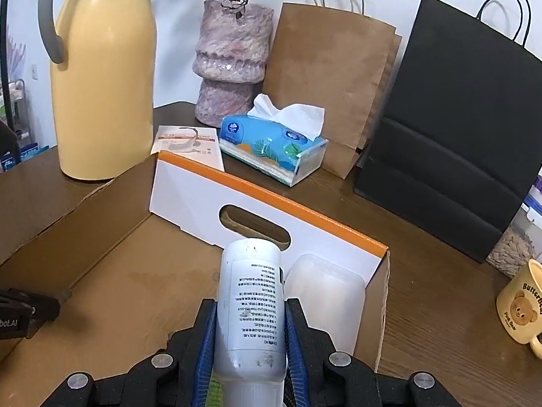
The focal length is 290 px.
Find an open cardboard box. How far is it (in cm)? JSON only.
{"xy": [143, 270], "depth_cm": 23.4}
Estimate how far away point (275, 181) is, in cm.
38.8
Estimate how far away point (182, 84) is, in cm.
60.8
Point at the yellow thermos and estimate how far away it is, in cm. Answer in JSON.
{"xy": [101, 75], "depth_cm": 24.0}
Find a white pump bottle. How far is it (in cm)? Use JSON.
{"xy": [252, 311], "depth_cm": 10.5}
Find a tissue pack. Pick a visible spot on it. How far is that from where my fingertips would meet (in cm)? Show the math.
Where the fingertips would meet: pixel (252, 310), depth ≈ 12.9 cm
Tissue pack: pixel (273, 145), depth ≈ 36.4 cm
Forward = object depth − fingertip depth = 36.4 − 12.9 = 23.5 cm
Right of the fingertips ≈ 3.0 cm
Down from the fingertips ≈ -15.2 cm
Straight-line distance = √(forward² + right² + down²) = √(23.5² + 3.0² + (-15.2)²) = 28.1 cm
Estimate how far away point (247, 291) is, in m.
0.11
